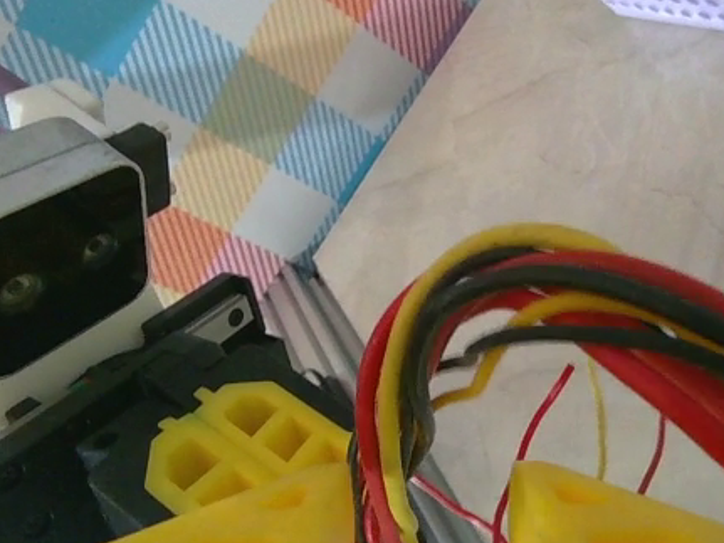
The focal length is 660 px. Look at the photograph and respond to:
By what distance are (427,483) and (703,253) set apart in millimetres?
215

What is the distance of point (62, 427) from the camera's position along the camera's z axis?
0.16 meters

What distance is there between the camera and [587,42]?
0.49 m

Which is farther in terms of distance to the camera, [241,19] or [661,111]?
[241,19]

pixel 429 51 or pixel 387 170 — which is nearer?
pixel 387 170

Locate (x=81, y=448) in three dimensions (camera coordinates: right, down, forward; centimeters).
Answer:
(-6.4, 4.0, 15.8)

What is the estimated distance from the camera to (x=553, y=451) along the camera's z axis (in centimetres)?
37.5

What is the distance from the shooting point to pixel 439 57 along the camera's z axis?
724mm

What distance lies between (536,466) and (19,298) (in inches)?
4.25

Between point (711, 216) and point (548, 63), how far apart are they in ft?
0.74

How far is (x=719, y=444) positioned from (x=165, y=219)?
686 mm

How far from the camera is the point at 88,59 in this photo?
614 millimetres

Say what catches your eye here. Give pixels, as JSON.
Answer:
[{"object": "cables", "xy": [561, 303]}]

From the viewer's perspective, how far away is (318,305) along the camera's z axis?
673 mm

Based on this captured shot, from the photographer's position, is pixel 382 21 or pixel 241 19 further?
pixel 382 21

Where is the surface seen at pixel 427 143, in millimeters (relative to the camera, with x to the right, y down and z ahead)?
(63, -122, 622)

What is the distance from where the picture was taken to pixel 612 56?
1.514 feet

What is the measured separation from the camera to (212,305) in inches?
8.12
